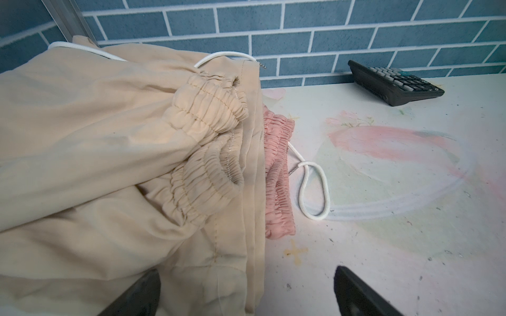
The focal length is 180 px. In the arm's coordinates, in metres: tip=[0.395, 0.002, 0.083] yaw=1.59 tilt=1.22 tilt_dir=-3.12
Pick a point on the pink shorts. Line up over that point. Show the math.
Pink shorts: at (278, 169)
Where the gripper would land: (247, 301)
Offset right in the picture: about 0.033 m
Offset up in the picture: about 0.094 m
Picture right, in the arm's axes = (cos(yaw), sin(yaw)) = (cos(1.59), sin(1.59)) = (-0.019, 1.000)
Picture up, in the arm's axes = (-sin(yaw), cos(yaw)) = (-1.000, -0.019)
Move = offset right * picture right + offset up * picture up = 0.033 * (-0.019, 1.000) + 0.094 * (-1.000, -0.019) = (-0.095, 0.031) m
Target = tip + move = (0.395, 0.002) + (-0.095, 0.031) = (0.300, 0.033) m
Distance to move = sqrt((-0.095)^2 + 0.031^2) = 0.100 m
Already lined up (within 0.02 m)? 0.100 >= 0.02, so no
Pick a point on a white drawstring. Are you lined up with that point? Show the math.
White drawstring: at (325, 192)
Where the gripper would land: (247, 301)
Offset right in the picture: about 0.095 m
Offset up in the picture: about 0.099 m
Picture right, in the arm's axes = (cos(yaw), sin(yaw)) = (cos(1.59), sin(1.59)) = (-0.019, 1.000)
Picture up, in the arm's axes = (-sin(yaw), cos(yaw)) = (-1.000, -0.019)
Move = offset right * picture right + offset up * picture up = 0.095 * (-0.019, 1.000) + 0.099 * (-1.000, -0.019) = (-0.101, 0.093) m
Target = tip + move = (0.395, 0.002) + (-0.101, 0.093) = (0.294, 0.095) m
Distance to move = sqrt((-0.101)^2 + 0.093^2) = 0.137 m
Lined up (within 0.02 m)? 0.137 >= 0.02, so no
